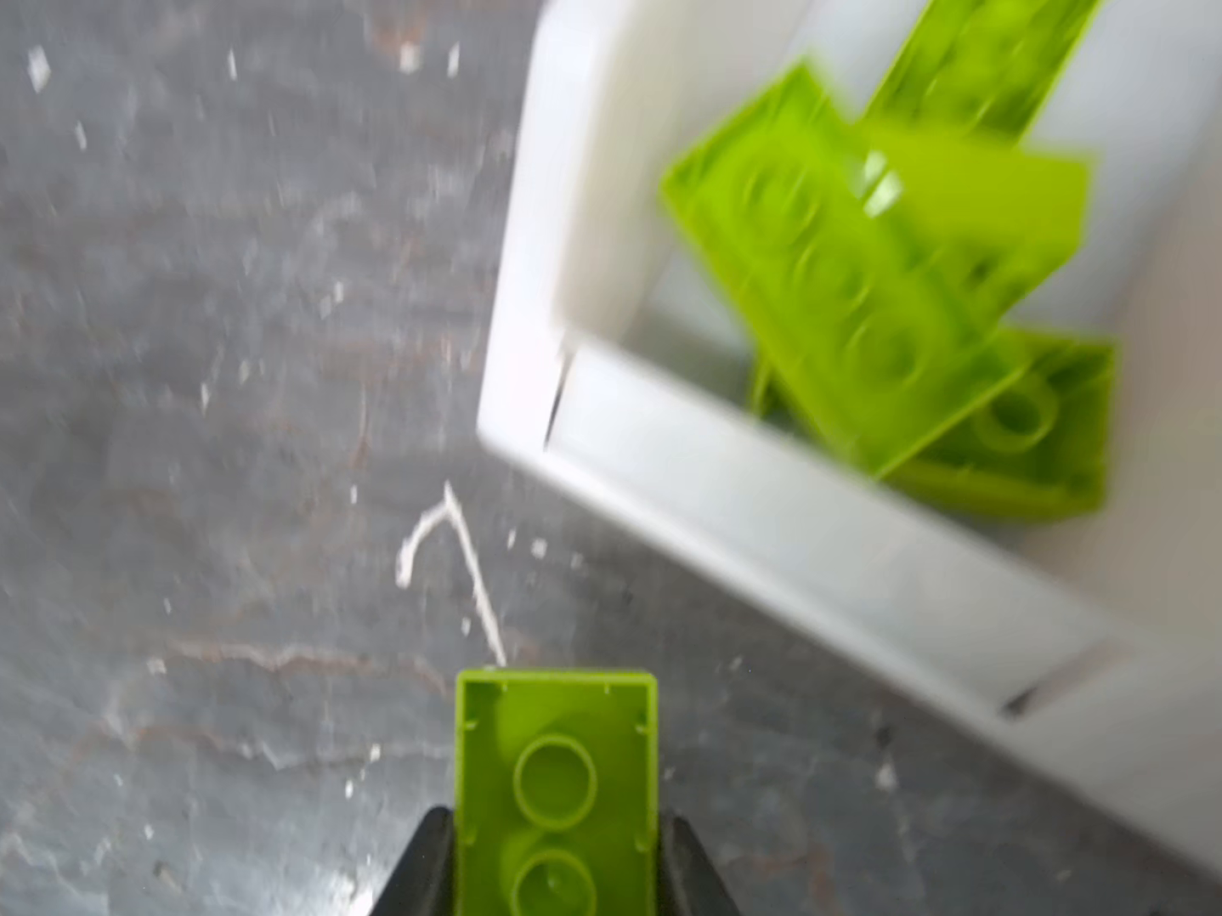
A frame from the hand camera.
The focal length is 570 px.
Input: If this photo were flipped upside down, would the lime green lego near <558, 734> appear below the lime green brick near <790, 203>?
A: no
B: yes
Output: A
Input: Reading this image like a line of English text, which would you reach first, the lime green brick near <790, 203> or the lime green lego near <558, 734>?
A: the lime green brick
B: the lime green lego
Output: B
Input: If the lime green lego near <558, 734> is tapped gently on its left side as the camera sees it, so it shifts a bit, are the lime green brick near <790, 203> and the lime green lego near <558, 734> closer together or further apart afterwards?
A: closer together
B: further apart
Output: A
